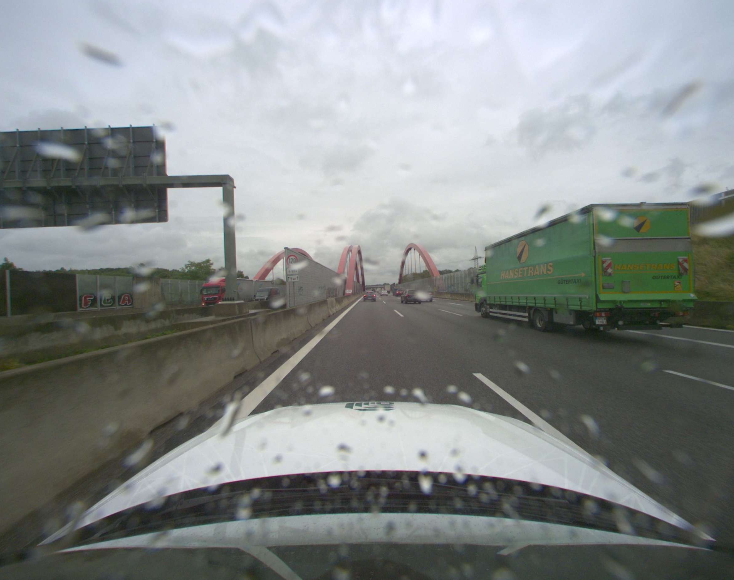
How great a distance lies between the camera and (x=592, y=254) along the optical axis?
26.5 ft

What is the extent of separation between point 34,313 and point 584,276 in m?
34.5

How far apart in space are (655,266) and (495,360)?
479 cm

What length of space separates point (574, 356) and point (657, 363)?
4.80 feet

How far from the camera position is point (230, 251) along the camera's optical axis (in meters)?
14.6

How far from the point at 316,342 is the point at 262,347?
7.45 ft

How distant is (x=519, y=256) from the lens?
12.0 metres

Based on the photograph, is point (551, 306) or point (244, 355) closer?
point (244, 355)

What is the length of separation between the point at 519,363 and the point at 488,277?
10118 millimetres

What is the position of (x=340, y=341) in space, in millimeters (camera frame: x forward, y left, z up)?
(9031, 810, -1547)

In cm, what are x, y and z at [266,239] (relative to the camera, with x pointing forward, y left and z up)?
(1710, 576, 284)

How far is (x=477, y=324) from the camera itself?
1329cm

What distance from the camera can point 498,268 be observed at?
14003 millimetres

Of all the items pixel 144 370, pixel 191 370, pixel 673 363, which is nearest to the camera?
pixel 144 370

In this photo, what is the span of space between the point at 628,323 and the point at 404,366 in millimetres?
5844

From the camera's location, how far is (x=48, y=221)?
51.1 ft

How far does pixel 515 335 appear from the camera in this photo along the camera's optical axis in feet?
32.4

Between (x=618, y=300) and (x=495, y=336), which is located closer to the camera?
(x=618, y=300)

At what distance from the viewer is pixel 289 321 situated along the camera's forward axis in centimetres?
954

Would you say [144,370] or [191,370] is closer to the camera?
[144,370]

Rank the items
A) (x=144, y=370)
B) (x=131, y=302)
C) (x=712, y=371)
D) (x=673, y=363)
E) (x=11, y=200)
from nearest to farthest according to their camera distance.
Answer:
(x=144, y=370)
(x=712, y=371)
(x=673, y=363)
(x=11, y=200)
(x=131, y=302)

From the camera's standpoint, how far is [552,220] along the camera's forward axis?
983cm

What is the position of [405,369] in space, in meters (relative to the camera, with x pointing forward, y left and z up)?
(5.77, -0.72, -1.51)
